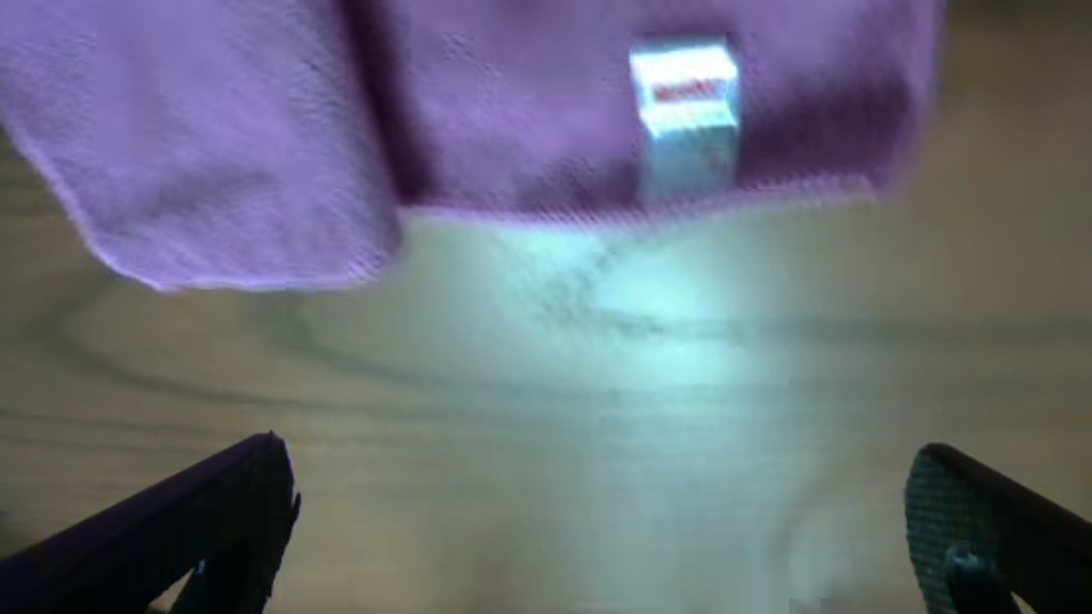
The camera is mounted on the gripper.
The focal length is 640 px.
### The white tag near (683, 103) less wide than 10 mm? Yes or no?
No.

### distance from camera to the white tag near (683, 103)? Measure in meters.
0.144 m.

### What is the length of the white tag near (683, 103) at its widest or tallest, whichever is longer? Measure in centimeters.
3.6 cm.

